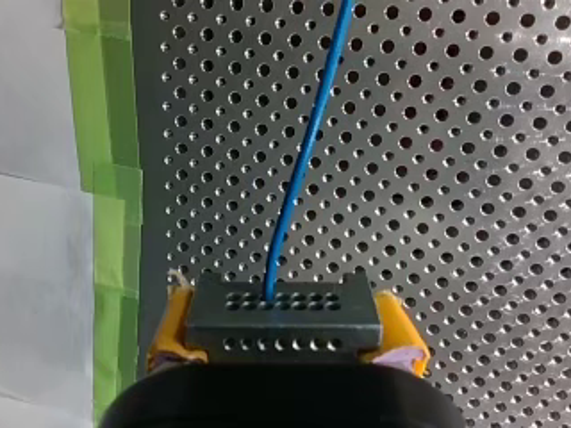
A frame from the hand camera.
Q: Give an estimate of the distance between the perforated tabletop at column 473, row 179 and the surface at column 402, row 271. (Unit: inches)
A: 3 inches
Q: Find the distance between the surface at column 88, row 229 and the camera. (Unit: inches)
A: 17 inches
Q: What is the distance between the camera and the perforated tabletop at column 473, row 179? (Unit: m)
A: 0.37 meters
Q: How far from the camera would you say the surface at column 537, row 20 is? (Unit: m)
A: 0.33 meters
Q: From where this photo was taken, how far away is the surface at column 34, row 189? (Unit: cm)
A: 44 centimeters
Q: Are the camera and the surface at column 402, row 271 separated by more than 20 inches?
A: no
